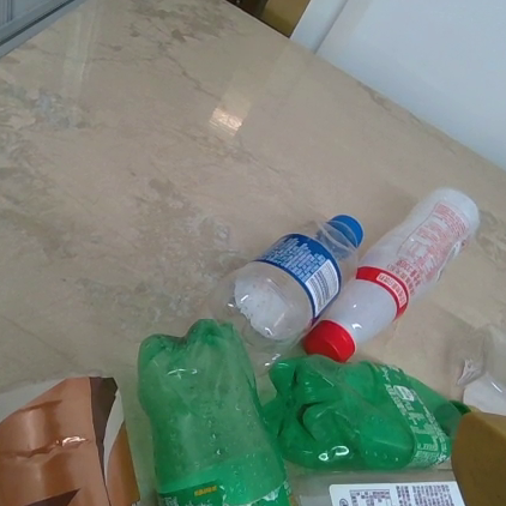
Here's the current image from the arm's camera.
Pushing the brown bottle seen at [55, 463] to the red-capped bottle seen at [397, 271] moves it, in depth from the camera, farther
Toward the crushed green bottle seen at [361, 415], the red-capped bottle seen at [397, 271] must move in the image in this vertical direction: down.
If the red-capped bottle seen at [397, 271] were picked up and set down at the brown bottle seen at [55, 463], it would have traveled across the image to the left.
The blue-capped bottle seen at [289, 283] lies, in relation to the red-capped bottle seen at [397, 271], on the left side of it in the image.
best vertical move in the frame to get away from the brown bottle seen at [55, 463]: up
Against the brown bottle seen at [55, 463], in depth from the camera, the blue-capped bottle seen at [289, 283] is farther.
